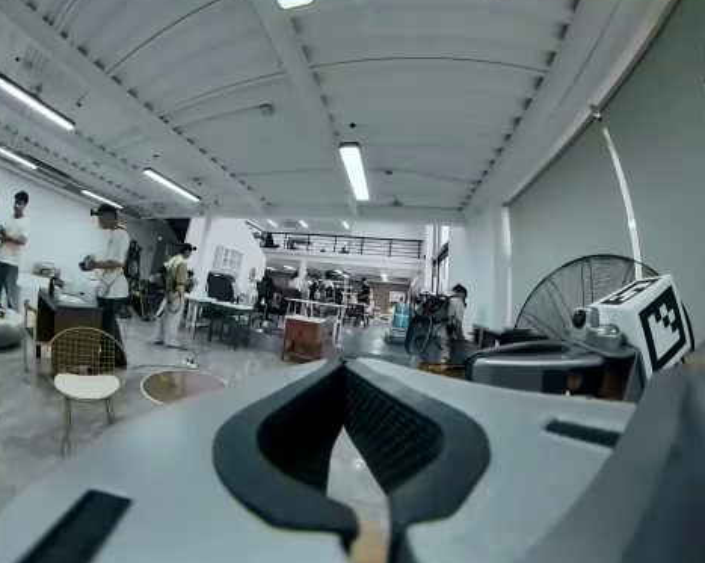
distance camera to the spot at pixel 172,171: 300 cm
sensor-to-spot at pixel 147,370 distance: 209 cm
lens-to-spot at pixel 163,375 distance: 139 cm
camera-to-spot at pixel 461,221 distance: 374 cm
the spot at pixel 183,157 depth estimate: 260 cm
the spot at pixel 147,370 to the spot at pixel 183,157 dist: 302 cm
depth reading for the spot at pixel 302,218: 422 cm
